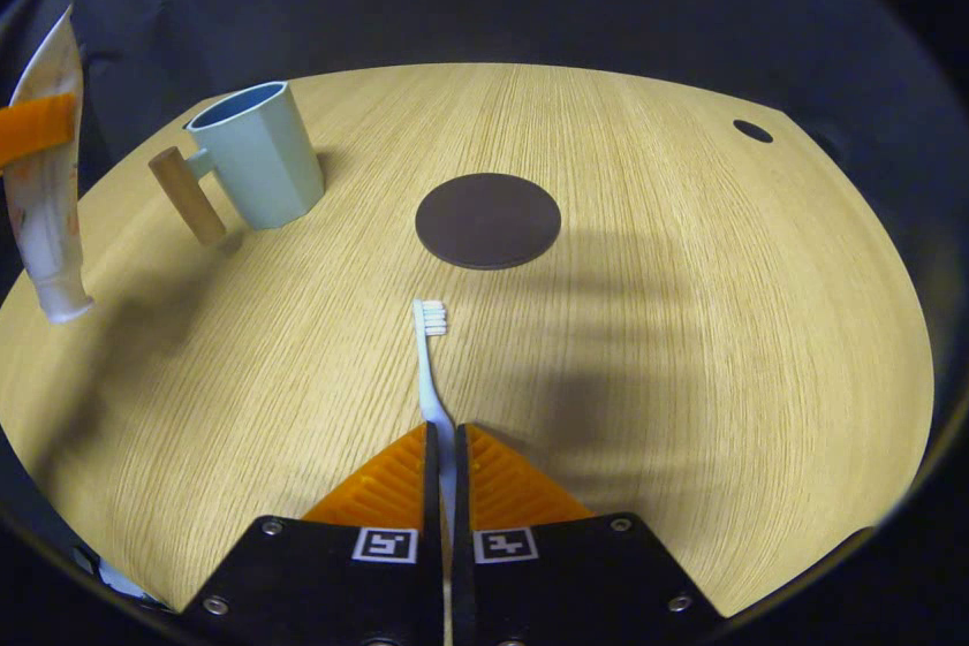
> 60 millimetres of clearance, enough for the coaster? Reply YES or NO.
NO.
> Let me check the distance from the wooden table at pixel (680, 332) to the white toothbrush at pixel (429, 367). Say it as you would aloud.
One hundred nineteen millimetres.
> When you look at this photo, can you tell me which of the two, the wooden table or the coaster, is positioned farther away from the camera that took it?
The coaster.
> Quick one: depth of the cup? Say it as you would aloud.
One hundred eighty-three millimetres.
